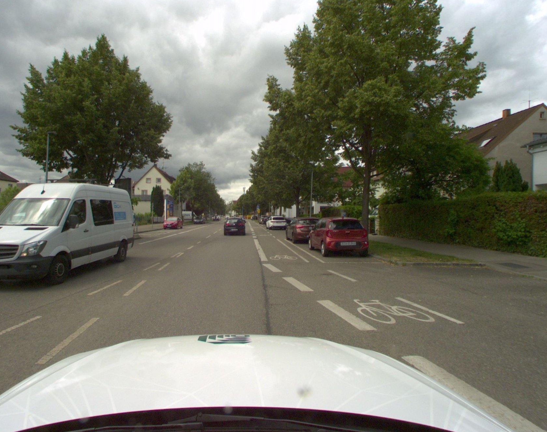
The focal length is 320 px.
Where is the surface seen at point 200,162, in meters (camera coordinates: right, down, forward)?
(-15.67, -11.08, 64.64)

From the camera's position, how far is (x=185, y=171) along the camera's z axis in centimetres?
5426

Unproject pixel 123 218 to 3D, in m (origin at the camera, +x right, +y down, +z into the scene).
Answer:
(-5.35, 0.08, 10.47)

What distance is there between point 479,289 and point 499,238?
686cm

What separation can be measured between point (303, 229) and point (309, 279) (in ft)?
32.3

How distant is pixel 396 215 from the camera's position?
2057 cm

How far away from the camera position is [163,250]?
14.1 meters

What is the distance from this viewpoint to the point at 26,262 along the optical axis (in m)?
6.30

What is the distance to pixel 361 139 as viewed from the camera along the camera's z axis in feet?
58.1

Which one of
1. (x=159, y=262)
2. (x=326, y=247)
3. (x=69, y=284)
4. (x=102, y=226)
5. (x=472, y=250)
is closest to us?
(x=69, y=284)

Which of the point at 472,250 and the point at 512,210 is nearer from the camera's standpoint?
the point at 512,210

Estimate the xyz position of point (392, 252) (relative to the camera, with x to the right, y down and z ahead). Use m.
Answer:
(4.25, 1.35, 12.75)

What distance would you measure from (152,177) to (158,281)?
58.2 metres

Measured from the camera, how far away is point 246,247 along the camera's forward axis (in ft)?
52.2

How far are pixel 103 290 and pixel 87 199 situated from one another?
3.22 metres

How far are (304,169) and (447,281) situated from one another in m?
26.4

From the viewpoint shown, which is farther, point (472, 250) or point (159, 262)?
point (472, 250)

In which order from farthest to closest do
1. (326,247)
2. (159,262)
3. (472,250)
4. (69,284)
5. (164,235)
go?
1. (164,235)
2. (472,250)
3. (326,247)
4. (159,262)
5. (69,284)

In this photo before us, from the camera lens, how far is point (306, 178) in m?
35.7

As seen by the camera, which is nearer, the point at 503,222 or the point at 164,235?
the point at 503,222

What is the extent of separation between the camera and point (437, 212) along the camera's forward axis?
16.7m

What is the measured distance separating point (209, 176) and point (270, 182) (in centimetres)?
3309

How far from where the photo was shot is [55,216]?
7.17m
